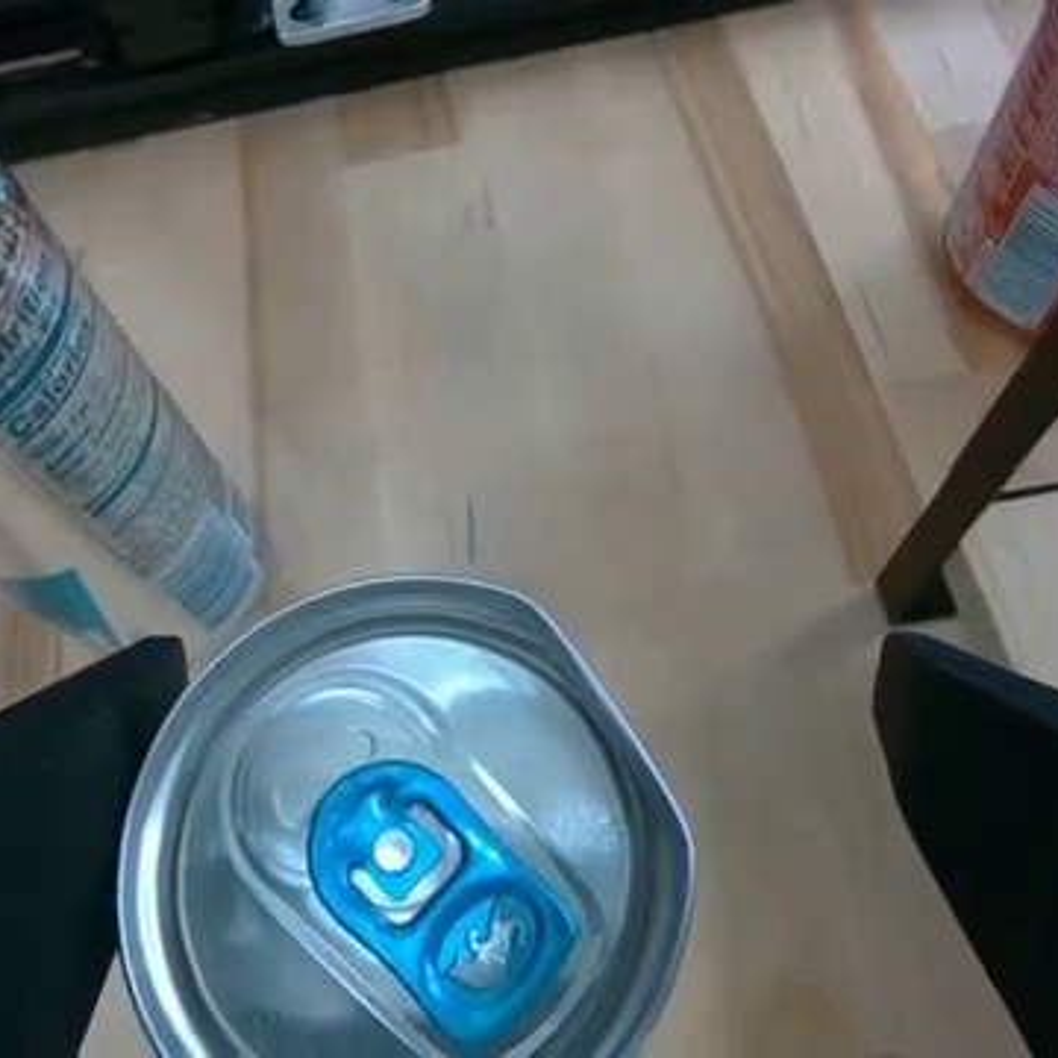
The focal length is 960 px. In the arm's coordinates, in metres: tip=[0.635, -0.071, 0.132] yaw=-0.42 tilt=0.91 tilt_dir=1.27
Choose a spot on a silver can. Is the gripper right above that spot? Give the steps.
Silver can: pixel (409, 853)
Spot straight below the gripper: (550, 685)
Offset right in the picture ≈ -0.013 m
Offset up in the picture ≈ -0.021 m
Picture right, in the arm's axes = (cos(yaw), sin(yaw)) = (cos(-0.42), sin(-0.42)) = (0.913, -0.408)
Picture up, in the arm's axes = (-sin(yaw), cos(yaw)) = (0.408, 0.913)
Move = offset right × picture right + offset up × picture up = -0.013 × (0.913, -0.408) + (-0.021) × (0.408, 0.913) = (-0.020, -0.014) m
New position = tip + move = (0.635, -0.071) + (-0.020, -0.014) = (0.615, -0.085) m
Distance to move = √((-0.020)² + (-0.014)²) = 0.024 m
Lined up (within 0.02 m)? 0.024 ≥ 0.02, so no
